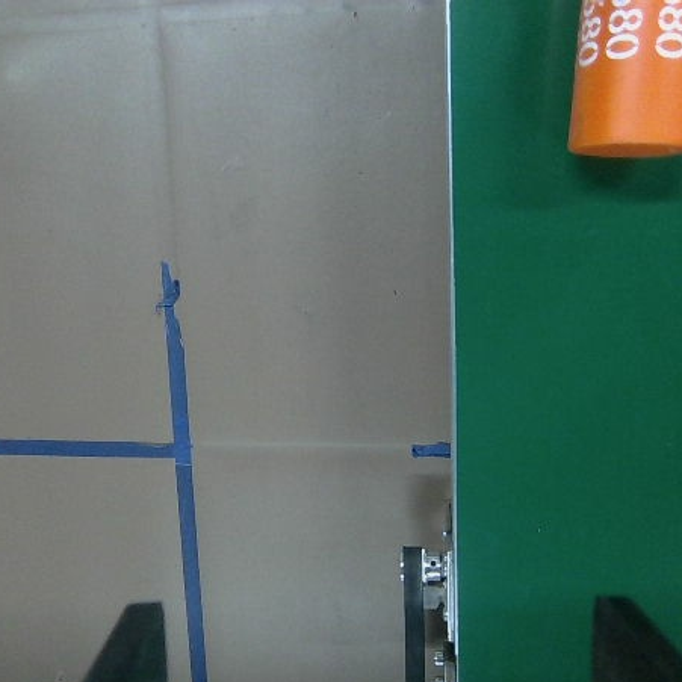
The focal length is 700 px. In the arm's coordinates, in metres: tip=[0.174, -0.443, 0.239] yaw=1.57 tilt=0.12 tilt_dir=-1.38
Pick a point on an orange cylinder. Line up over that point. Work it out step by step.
Orange cylinder: at (638, 46)
Going straight down, the gripper lands at: (395, 406)
Error right in the image: about 0.092 m
Error up in the image: about 0.157 m
Image right, in the arm's axes = (cos(yaw), sin(yaw)) = (cos(1.57), sin(1.57)) = (0.001, 1.000)
Image up, in the arm's axes = (-sin(yaw), cos(yaw)) = (-1.000, 0.001)
Move = error right * image right + error up * image up = 0.092 * (0.001, 1.000) + 0.157 * (-1.000, 0.001) = (-0.157, 0.092) m
Goal = tip + move = (0.174, -0.443) + (-0.157, 0.092) = (0.017, -0.351) m
Length of the move = sqrt((-0.157)^2 + 0.092^2) = 0.182 m
Lined up already (within 0.02 m)? 0.182 >= 0.02, so no
